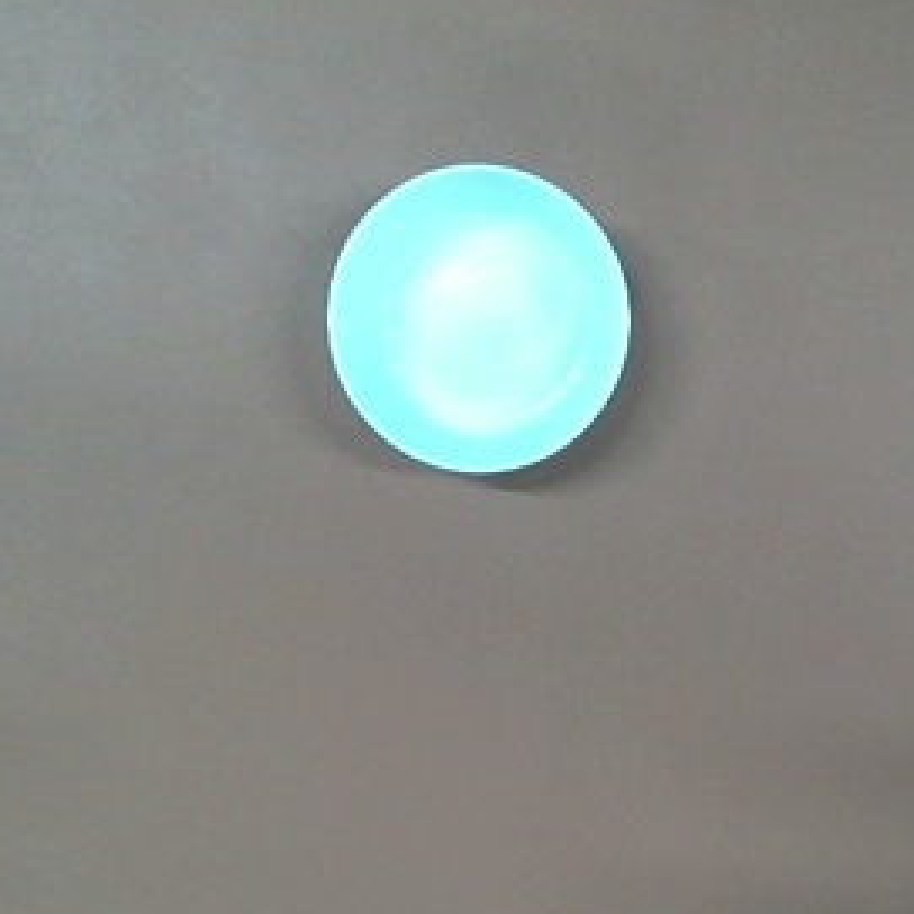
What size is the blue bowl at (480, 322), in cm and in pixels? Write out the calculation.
True span: about 12.2 cm
Edge pixels: (478, 166), (478, 473)
Apparent span = 473 - 166 = 307 px
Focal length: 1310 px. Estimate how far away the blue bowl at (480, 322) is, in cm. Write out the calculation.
Depth = focal length * true span / apparent span = 1310 * 12.2 / 307 = 52.1 cm
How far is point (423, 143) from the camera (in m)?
0.545
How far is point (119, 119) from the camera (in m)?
0.545
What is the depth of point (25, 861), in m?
0.590
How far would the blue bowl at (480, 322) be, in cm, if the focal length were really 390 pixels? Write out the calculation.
Depth = focal length * true span / apparent span = 390 * 12.2 / 307 = 15.5 cm
